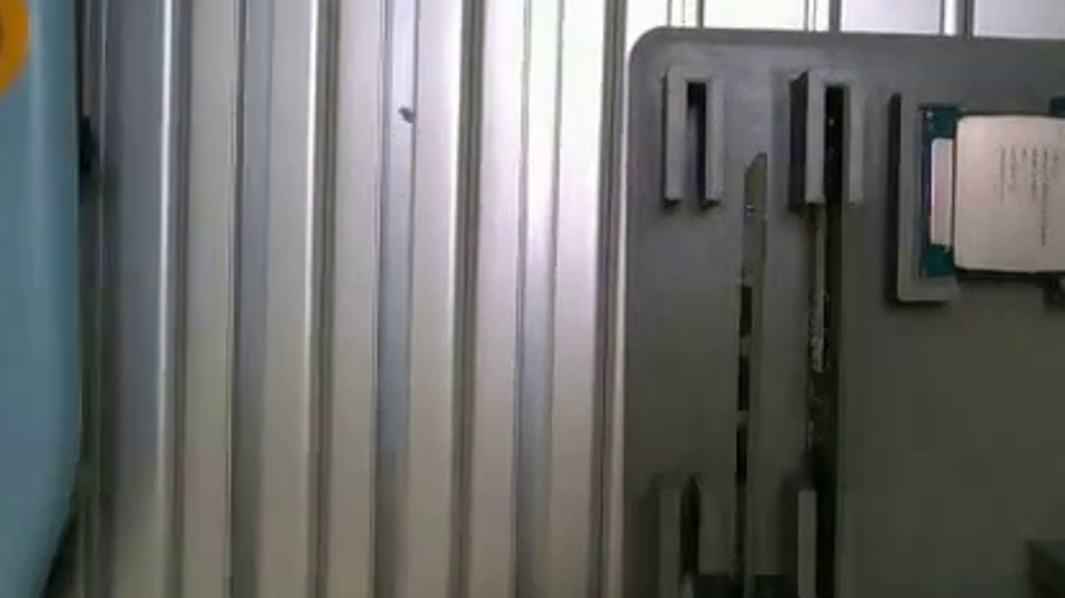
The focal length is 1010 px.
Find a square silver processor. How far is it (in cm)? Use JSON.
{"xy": [1027, 183], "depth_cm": 27.4}
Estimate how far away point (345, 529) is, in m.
0.286
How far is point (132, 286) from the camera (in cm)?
28.0
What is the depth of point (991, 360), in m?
0.288
